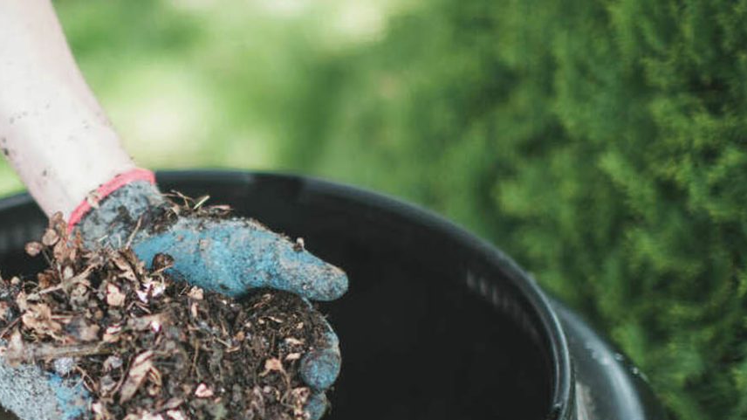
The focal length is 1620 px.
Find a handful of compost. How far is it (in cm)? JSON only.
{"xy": [161, 357], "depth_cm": 93.6}
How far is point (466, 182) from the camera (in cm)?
156.4
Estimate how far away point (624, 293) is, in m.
1.30
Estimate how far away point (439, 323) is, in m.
1.12
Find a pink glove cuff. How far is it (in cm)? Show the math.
Location: (106, 190)
Opposite edges: (67, 217), (149, 169)
Size in pixels = sqrt((149 - 67)**2 + (217 - 169)**2) = 95 px
Real size ~ 6.2 cm
Depth = focal length * real size / size in pixels = 1620 * 6.2 / 95 = 105.7 cm
